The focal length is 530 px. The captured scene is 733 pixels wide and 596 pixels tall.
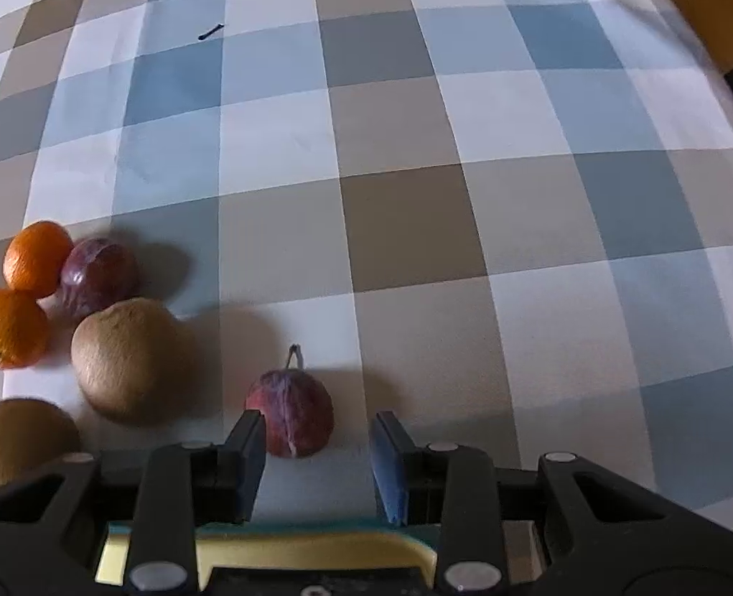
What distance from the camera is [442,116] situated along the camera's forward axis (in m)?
0.282

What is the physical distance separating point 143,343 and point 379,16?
252 mm

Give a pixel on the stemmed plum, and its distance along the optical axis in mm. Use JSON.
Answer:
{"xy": [291, 411], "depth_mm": 198}

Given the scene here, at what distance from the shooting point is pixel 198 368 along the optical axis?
9.35 inches

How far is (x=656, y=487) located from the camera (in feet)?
0.685

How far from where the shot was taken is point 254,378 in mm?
235

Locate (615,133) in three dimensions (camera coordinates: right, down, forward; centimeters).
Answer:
(14.5, -9.3, 27.5)

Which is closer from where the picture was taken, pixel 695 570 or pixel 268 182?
pixel 695 570

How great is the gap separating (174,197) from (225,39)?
12.4cm

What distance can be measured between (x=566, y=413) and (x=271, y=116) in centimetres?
21.8

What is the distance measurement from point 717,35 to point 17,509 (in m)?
1.877

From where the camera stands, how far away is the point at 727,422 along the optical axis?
0.216 m

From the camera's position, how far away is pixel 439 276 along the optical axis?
0.249 m

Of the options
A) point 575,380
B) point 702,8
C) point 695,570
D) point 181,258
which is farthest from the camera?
point 702,8

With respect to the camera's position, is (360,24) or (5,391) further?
(360,24)

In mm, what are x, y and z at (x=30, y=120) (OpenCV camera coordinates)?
(-229, -123, 303)

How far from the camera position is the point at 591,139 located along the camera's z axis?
27.4 centimetres

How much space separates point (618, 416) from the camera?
0.727 ft
